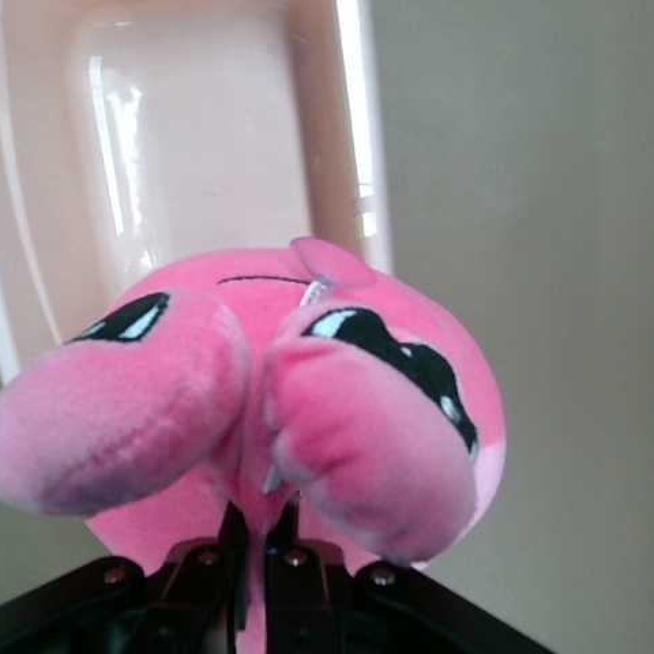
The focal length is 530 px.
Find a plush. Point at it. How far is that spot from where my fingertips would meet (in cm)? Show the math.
Where the fingertips would meet: at (268, 521), depth ≈ 16.4 cm
Plush: at (259, 380), depth ≈ 13.7 cm
Forward = object depth − fingertip depth = 13.7 − 16.4 = -2.7 cm
Right of the fingertips ≈ 0.0 cm
Down from the fingertips ≈ -4.6 cm
Total distance = √(forward² + right² + down²) = √((-2.7)² + 0.0² + (-4.6)²) = 5.3 cm
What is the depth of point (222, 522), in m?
0.14
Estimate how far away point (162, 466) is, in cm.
11.1
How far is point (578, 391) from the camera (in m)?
0.46
